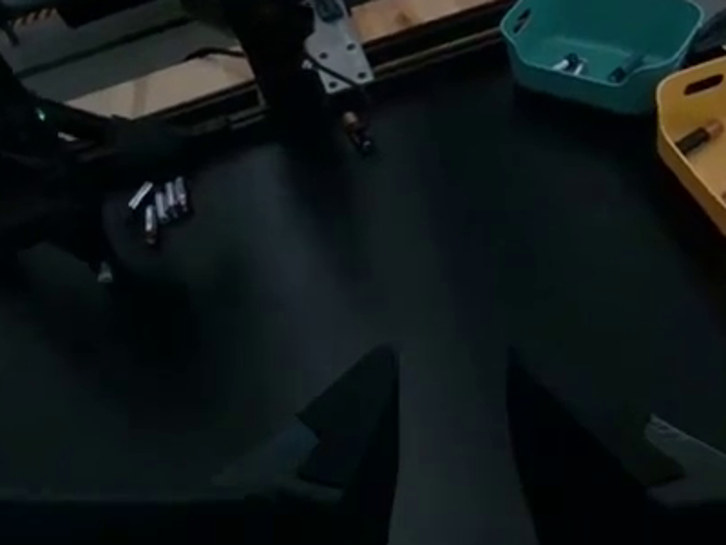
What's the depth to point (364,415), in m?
Around 0.075 meters
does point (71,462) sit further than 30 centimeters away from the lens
Yes
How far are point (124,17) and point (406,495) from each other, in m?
Around 0.782 meters
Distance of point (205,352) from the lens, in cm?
Around 45.3 centimeters
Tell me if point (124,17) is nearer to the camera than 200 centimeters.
Yes
